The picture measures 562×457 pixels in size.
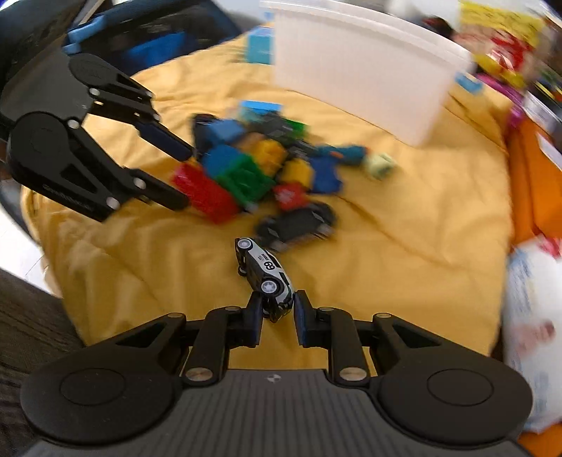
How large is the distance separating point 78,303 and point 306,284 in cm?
18.6

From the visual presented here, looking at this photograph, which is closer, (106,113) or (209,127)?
(106,113)

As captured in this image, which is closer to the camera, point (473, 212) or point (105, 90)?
point (105, 90)

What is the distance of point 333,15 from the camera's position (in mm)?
213

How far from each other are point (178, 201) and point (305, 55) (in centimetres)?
26.4

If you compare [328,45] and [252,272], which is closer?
[252,272]

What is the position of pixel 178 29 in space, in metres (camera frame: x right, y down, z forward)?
(-0.416, -0.853, 0.770)

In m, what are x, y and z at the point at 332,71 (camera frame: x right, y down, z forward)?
(0.070, -0.214, 0.287)

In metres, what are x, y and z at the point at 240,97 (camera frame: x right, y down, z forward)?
(-0.054, -0.194, 0.328)

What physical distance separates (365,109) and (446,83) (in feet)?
0.389

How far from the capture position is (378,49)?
225 mm

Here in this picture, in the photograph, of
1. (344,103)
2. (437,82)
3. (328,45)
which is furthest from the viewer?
(344,103)

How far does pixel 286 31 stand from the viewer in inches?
10.76

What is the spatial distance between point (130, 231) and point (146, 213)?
0.024 m

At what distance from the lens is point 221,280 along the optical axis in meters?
0.191

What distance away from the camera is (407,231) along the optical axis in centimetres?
21.6

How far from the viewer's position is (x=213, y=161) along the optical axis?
0.701 feet

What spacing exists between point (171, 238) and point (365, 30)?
0.973 feet

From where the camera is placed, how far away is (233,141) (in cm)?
22.9

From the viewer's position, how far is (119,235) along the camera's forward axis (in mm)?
196

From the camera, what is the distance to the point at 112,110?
0.521ft

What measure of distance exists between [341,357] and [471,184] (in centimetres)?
31.7

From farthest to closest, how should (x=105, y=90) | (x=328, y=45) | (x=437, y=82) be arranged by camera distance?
(x=328, y=45), (x=437, y=82), (x=105, y=90)
